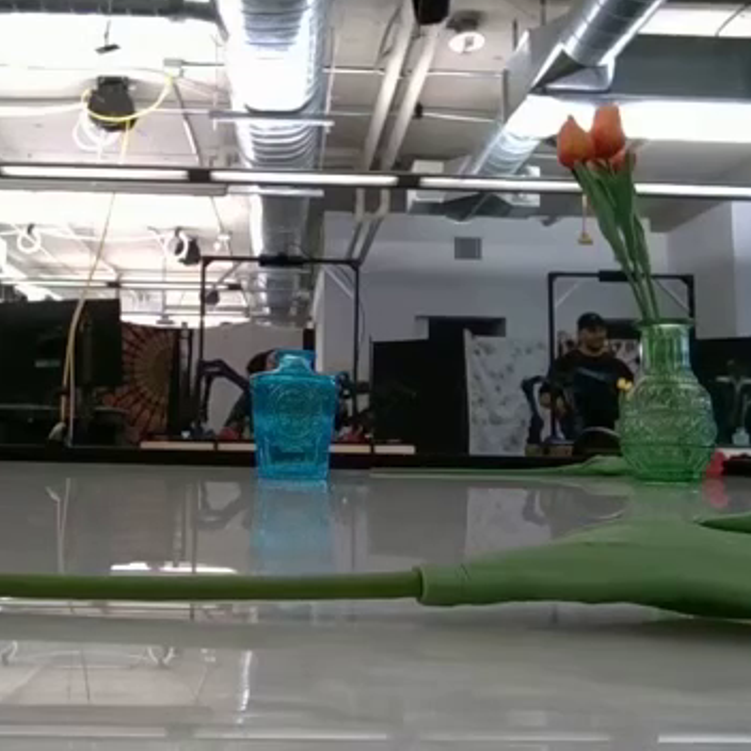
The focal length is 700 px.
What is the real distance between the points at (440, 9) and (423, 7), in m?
0.011
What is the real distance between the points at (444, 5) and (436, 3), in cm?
0.6
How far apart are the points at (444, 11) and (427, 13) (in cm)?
1.0
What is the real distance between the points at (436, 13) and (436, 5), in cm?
0.6
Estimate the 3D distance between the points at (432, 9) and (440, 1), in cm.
0.7
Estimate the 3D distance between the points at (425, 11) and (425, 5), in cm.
0.5
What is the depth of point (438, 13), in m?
0.418
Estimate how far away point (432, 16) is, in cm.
42.0
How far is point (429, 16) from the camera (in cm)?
42.0
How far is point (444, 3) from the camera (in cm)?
41.2
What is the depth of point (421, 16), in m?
0.419
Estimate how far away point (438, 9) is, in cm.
41.6
